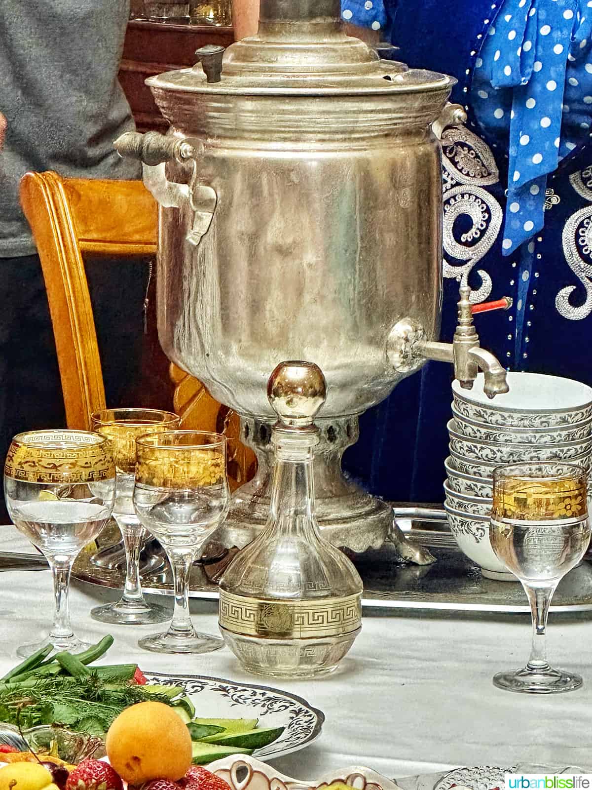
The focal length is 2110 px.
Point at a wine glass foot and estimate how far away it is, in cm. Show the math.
Pixel: (537, 681)
Edge pixels: (493, 680), (582, 681)
Span in pixels = sqrt((582 - 493)^2 + (681 - 680)^2) = 89 px
Actual span: about 6.6 cm
Depth = focal length * actual span / span in pixels = 2110 * 6.6 / 89 = 156.5 cm
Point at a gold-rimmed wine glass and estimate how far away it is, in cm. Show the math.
Pixel: (181, 517)
Edge pixels: (181, 430), (182, 651)
Span in pixels = sqrt((182 - 181)^2 + (651 - 430)^2) = 221 px
Actual span: about 17.0 cm
Depth = focal length * actual span / span in pixels = 2110 * 17.0 / 221 = 162.3 cm
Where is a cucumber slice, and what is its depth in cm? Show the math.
Pixel: (247, 738)
Edge pixels: (204, 742), (282, 731)
Span in pixels = sqrt((282 - 204)^2 + (742 - 731)^2) = 79 px
Actual span: about 5.2 cm
Depth = focal length * actual span / span in pixels = 2110 * 5.2 / 79 = 138.9 cm
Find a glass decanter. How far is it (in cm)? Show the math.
Pixel: (290, 556)
Edge pixels: (288, 677), (298, 362)
Span in pixels = sqrt((298 - 288)^2 + (677 - 362)^2) = 315 px
Actual span: about 23.3 cm
Depth = focal length * actual span / span in pixels = 2110 * 23.3 / 315 = 156.1 cm
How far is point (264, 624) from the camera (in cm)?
154.6
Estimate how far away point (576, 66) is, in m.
2.072
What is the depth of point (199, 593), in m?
1.745
